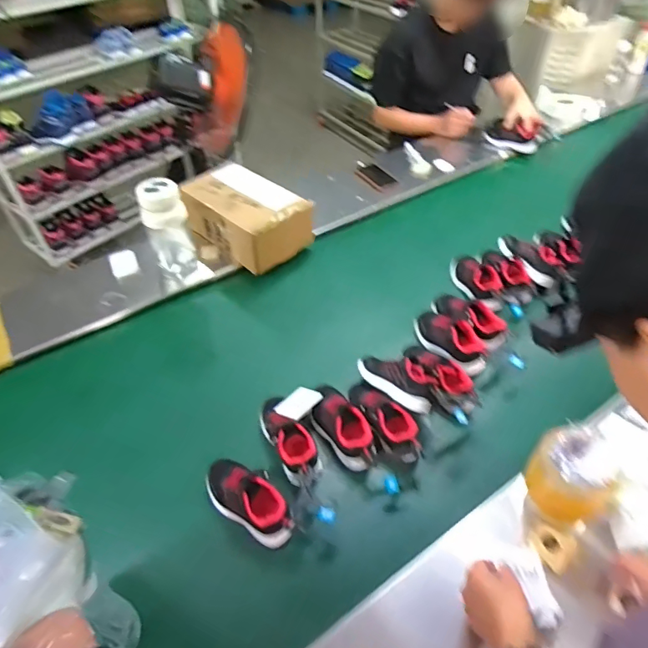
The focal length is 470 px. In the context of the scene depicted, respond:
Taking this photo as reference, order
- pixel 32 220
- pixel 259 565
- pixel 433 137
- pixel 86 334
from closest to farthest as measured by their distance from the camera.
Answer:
pixel 259 565 < pixel 86 334 < pixel 433 137 < pixel 32 220

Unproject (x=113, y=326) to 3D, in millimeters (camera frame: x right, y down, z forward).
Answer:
(-466, 6, 1042)

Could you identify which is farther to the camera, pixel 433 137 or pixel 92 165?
pixel 92 165

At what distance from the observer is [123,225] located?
210.6 cm

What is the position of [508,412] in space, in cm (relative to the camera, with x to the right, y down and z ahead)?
(35.9, 17.3, 91.5)

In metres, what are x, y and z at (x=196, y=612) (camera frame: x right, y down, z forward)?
(-0.182, 0.413, 0.673)

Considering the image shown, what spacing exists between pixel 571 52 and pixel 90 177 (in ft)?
6.765

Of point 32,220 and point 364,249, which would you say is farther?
point 32,220

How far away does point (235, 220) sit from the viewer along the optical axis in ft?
3.602

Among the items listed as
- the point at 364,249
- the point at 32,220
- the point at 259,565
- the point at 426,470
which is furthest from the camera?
the point at 32,220

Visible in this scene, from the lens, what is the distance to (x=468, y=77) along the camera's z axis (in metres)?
1.555

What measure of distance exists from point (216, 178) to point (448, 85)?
0.894 meters

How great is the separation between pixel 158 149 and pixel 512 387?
183.9 cm

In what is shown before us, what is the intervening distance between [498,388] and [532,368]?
0.244 ft

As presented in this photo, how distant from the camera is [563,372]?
89.2cm

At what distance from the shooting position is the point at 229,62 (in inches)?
58.25

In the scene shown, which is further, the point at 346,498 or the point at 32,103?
the point at 32,103

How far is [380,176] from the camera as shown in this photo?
4.647ft

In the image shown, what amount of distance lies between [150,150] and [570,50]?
175.2cm

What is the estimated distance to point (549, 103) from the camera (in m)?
1.693

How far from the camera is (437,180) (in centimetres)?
141.6

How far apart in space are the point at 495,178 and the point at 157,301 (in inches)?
42.69

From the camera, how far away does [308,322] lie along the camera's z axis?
1.144m
